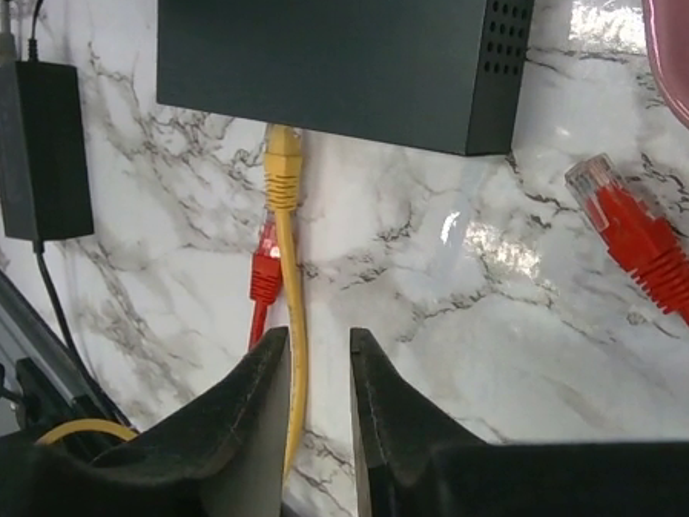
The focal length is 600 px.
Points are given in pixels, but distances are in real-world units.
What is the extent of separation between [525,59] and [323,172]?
8.9 cm

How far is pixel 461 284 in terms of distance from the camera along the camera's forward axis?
0.20 meters

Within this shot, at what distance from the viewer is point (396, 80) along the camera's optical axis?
6.79 inches

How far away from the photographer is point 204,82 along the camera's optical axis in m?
0.23

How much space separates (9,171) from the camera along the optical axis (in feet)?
1.20

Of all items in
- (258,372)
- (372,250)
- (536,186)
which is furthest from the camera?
(372,250)

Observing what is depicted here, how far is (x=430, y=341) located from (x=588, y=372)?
0.06m

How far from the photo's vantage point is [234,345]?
293 mm

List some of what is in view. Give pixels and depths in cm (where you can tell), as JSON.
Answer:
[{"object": "power brick", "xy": [40, 152], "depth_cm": 35.3}, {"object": "yellow cable", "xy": [295, 283]}, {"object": "yellow plug", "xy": [286, 152], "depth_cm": 22.4}, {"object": "red cable", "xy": [646, 252]}]

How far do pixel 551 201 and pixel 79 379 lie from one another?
379mm

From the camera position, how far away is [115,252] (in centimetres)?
36.4

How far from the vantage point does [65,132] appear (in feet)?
1.19

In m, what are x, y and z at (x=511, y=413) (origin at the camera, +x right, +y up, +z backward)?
(0.053, -0.049, -0.191)

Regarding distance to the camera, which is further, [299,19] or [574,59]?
[299,19]

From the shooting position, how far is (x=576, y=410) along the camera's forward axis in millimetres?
176

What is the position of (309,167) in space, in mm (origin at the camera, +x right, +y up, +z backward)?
(-14, 36, -238)

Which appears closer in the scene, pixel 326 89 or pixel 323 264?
pixel 326 89

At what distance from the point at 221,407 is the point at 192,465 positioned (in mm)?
25
